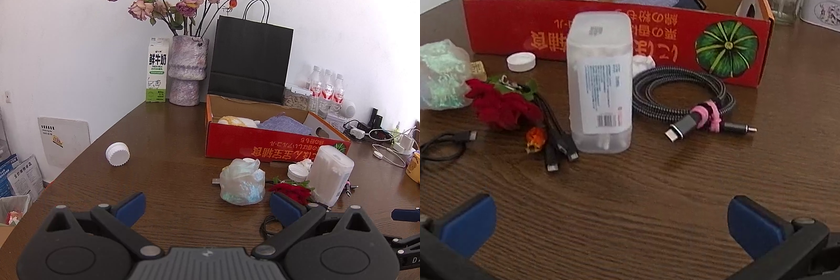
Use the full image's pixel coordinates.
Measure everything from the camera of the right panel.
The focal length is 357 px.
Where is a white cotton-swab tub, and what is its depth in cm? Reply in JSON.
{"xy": [600, 81], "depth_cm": 21.8}
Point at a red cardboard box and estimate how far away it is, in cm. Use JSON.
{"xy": [541, 26], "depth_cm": 35.3}
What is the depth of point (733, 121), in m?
0.283
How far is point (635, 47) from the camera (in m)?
0.339
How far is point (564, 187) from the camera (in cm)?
22.3
